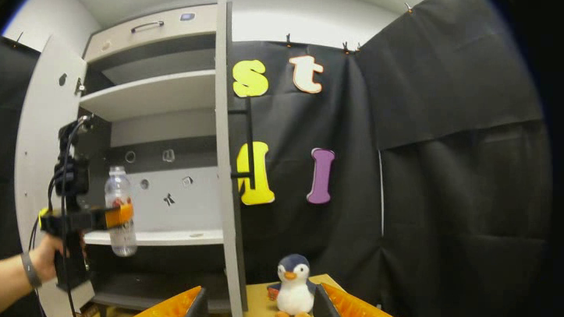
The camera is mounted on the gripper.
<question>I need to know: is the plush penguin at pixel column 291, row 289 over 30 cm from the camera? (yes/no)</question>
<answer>Yes</answer>
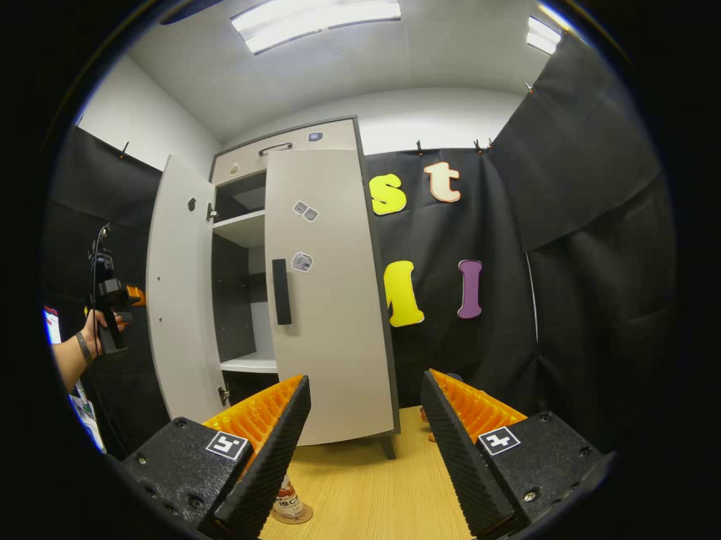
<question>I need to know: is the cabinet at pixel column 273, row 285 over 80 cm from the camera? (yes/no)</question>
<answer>No</answer>
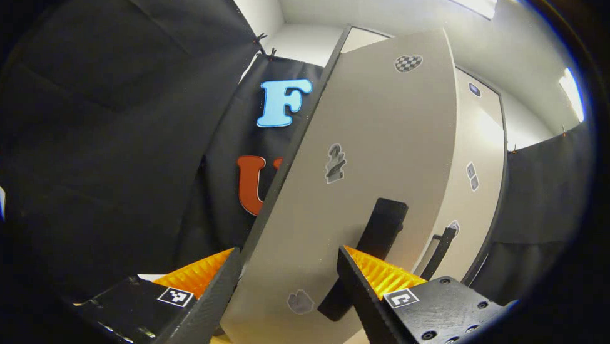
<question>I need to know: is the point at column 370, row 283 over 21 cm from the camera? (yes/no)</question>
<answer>No</answer>
